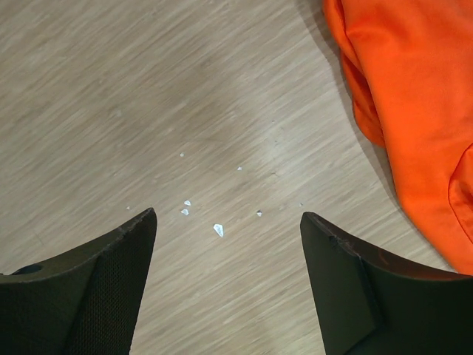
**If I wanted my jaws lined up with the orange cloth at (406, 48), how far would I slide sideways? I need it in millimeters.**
Looks like 147 mm to the right.

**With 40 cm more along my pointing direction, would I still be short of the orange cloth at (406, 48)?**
no

